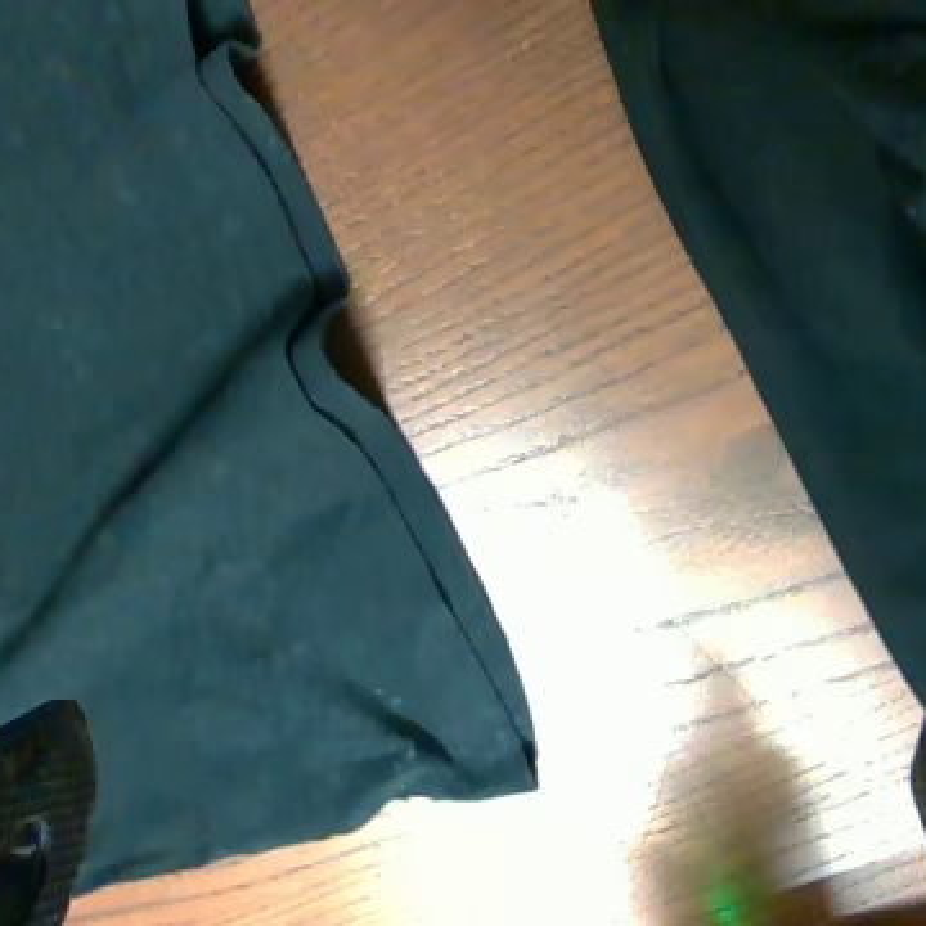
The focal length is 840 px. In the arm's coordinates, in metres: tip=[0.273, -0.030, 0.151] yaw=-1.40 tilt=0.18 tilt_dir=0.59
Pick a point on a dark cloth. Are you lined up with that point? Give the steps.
Dark cloth: pixel (50, 487)
Where the gripper would land: (539, 431)
Gap right in the image ≈ -0.161 m
Gap up in the image ≈ -0.023 m
Image right, in the arm's axes = (cos(yaw), sin(yaw)) = (cos(-1.40), sin(-1.40)) = (0.170, -0.985)
Image up, in the arm's axes = (-sin(yaw), cos(yaw)) = (0.985, 0.170)
Move = gap right × image right + gap up × image up = -0.161 × (0.170, -0.985) + (-0.023) × (0.985, 0.170) = (-0.050, 0.155) m
Goal = tip + move = (0.273, -0.030) + (-0.050, 0.155) = (0.223, 0.125) m
Distance to move = √((-0.050)² + 0.155²) = 0.163 m
Lined up (within 0.02 m)? 0.163 ≥ 0.02, so no
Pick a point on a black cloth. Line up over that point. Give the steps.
Black cloth: pixel (803, 124)
Where the gripper would land: (539, 431)
Gap right in the image ≈ 0.066 m
Gap up in the image ≈ 0.085 m
Image right, in the arm's axes = (cos(yaw), sin(yaw)) = (cos(-1.40), sin(-1.40)) = (0.170, -0.985)
Image up, in the arm's axes = (-sin(yaw), cos(yaw)) = (0.985, 0.170)
Move = gap right × image right + gap up × image up = 0.066 × (0.170, -0.985) + 0.085 × (0.985, 0.170) = (0.095, -0.051) m
Goal = tip + move = (0.273, -0.030) + (0.095, -0.051) = (0.368, -0.081) m
Distance to move = √(0.095² + (-0.051)²) = 0.108 m
Lined up before the move (within 0.02 m)? 0.108 ≥ 0.02, so no
